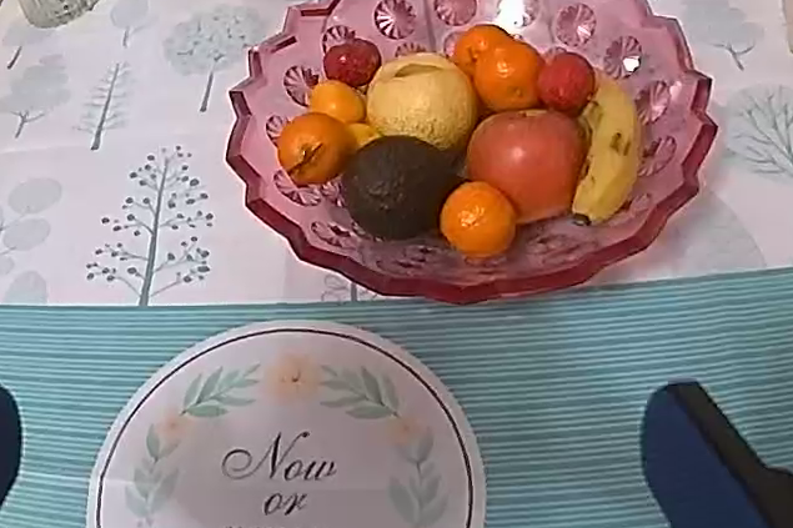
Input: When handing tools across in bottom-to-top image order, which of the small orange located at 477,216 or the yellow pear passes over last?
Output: the yellow pear
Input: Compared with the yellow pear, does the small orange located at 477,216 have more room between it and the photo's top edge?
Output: yes
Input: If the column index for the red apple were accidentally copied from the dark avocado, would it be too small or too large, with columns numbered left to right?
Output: too small
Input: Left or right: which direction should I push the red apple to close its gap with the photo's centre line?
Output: left
